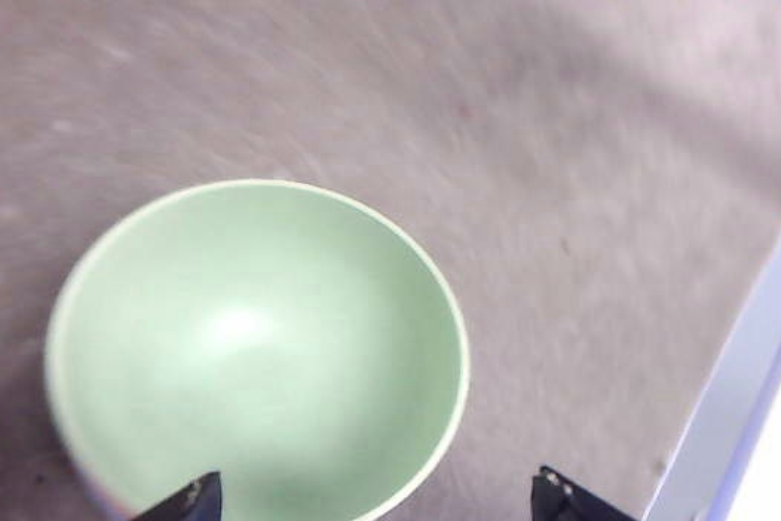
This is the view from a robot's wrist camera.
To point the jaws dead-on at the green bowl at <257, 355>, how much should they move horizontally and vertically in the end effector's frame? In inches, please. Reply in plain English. To center the green bowl at <257, 355> on the tool axis, the gripper moves 2.5 in to the left and 1.9 in down.
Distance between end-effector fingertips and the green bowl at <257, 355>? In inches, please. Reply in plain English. From the fingertips, the distance to the green bowl at <257, 355> comes to 8.7 in.
